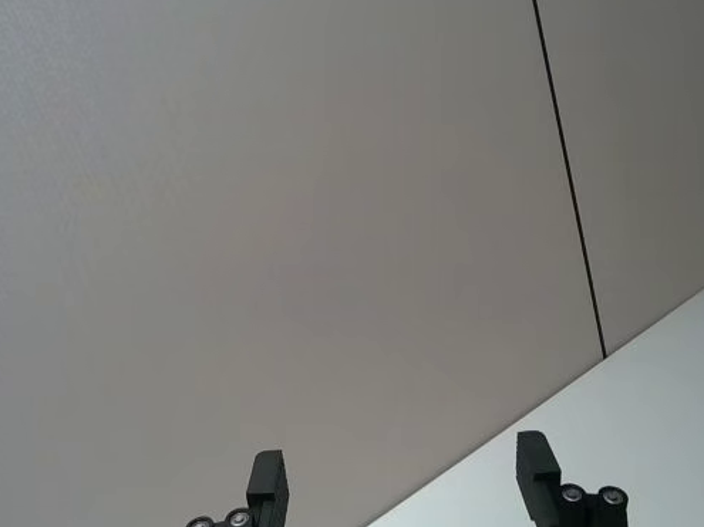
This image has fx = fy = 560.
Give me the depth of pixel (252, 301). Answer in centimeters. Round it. 34 cm
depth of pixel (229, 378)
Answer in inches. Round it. 13 in
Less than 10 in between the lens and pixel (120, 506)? no
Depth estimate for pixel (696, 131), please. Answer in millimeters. 520 mm
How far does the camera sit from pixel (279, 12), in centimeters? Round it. 33 cm
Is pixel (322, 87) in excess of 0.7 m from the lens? no
